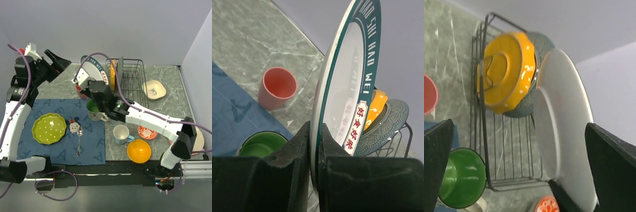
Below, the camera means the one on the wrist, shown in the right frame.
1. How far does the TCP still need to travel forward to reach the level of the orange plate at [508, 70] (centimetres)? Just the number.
28.2
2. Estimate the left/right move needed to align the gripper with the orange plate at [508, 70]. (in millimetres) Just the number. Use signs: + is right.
-40
